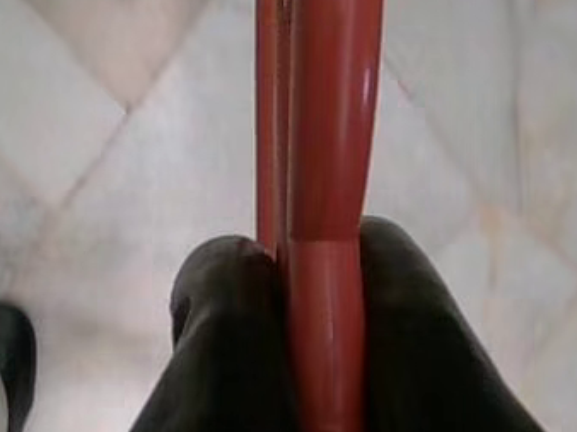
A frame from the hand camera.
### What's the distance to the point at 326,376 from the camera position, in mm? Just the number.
65

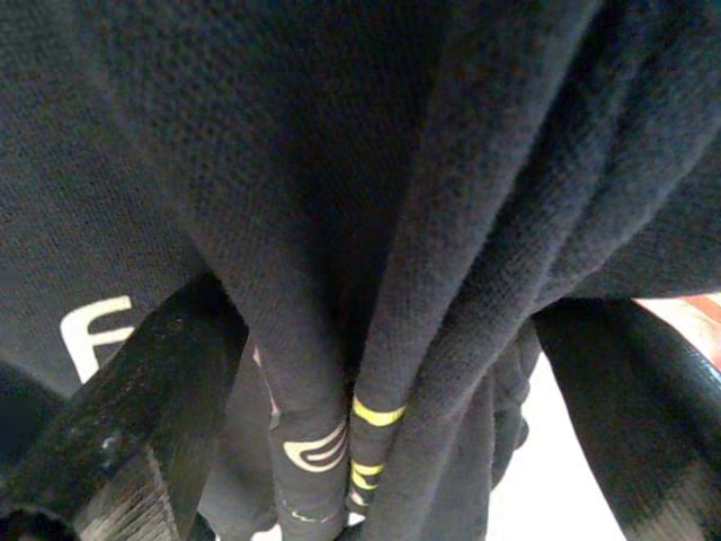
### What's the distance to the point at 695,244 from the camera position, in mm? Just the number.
72

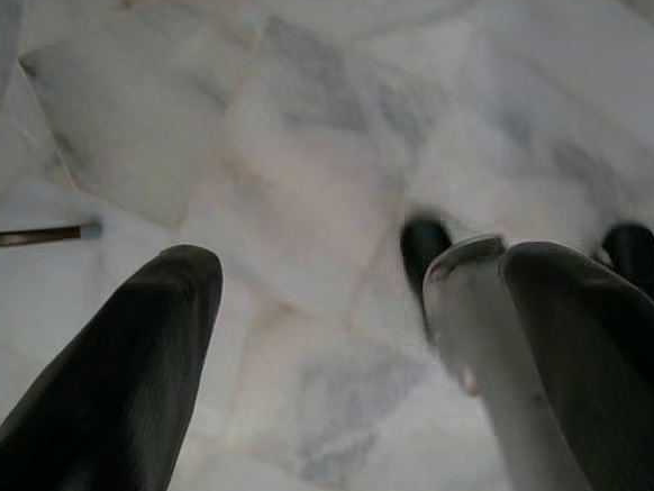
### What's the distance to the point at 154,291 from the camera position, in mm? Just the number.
74

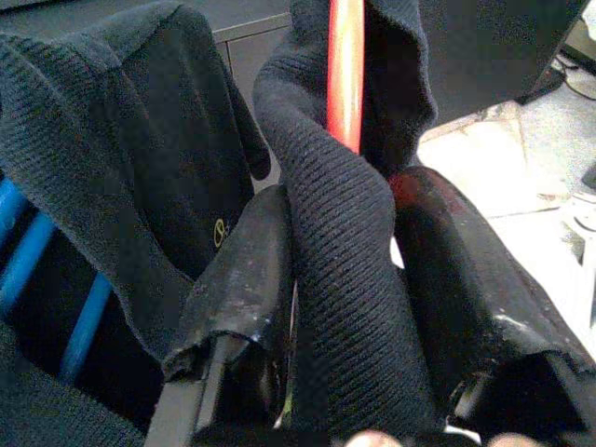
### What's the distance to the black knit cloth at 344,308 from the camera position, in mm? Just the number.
63

